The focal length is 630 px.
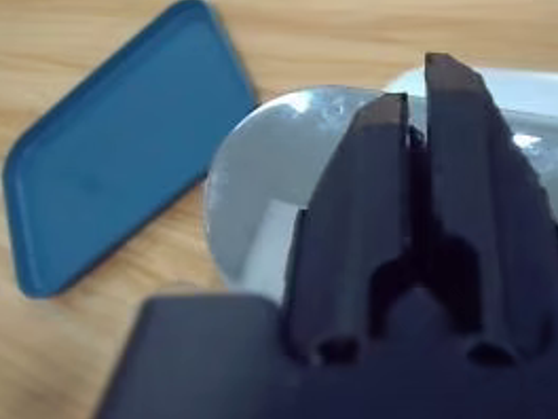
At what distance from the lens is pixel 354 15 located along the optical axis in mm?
442

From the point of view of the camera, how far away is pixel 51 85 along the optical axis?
0.633m

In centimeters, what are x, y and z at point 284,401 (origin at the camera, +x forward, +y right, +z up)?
(5.4, 0.1, -1.5)

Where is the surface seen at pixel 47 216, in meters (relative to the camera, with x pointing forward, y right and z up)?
(0.564, -0.183, -0.004)

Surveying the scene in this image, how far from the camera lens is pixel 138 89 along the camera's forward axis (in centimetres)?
55.2

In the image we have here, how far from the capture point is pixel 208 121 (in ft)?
1.613

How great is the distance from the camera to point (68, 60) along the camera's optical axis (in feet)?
2.071

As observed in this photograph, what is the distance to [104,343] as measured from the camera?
0.483m

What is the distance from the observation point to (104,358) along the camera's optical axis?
479 millimetres

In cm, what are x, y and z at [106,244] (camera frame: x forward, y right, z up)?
(50.0, -12.2, -2.4)

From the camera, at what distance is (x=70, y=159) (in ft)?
1.877

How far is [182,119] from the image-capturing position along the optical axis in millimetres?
509
